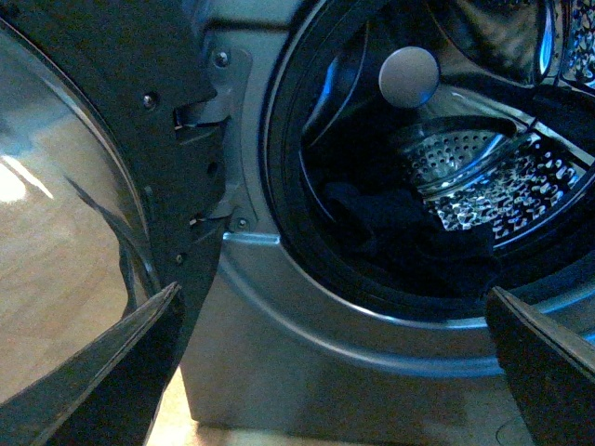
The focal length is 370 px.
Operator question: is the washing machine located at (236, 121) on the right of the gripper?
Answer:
No
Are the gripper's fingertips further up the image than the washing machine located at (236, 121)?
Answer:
No
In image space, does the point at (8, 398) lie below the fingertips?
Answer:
Yes
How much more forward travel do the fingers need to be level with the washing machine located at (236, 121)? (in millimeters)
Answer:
222
